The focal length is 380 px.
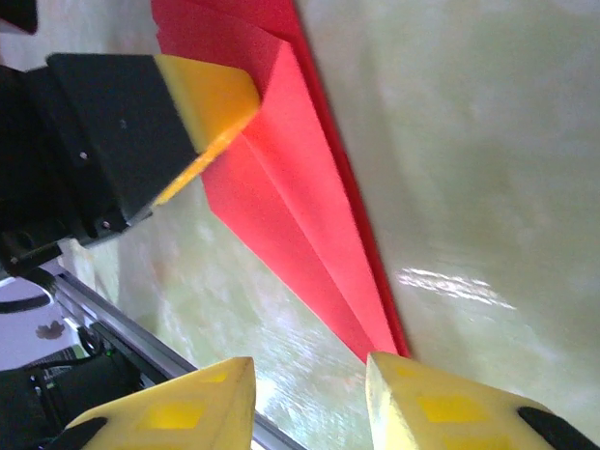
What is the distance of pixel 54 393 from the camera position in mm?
338

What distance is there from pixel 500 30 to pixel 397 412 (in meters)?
0.09

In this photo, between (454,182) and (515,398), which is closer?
(515,398)

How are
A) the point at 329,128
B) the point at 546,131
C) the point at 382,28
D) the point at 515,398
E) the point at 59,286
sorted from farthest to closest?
1. the point at 59,286
2. the point at 329,128
3. the point at 382,28
4. the point at 546,131
5. the point at 515,398

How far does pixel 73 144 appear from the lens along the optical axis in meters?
0.13

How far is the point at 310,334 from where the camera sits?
0.17 meters

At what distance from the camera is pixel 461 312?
0.12 meters

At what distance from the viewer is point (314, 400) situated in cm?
18.1

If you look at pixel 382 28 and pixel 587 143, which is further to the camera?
pixel 382 28

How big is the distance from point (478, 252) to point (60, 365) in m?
0.41

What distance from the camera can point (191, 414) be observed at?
71 mm

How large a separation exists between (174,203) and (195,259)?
3.8cm

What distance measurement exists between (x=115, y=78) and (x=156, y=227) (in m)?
0.16

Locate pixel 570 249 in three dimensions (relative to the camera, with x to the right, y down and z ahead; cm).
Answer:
(6.6, 0.6, 9.0)

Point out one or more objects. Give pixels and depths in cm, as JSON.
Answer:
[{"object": "paper plane", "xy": [300, 195], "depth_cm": 14.9}]

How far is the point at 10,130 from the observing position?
0.12 meters

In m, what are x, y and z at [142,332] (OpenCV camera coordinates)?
(-0.146, 0.100, 0.348)

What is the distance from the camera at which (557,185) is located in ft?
0.29
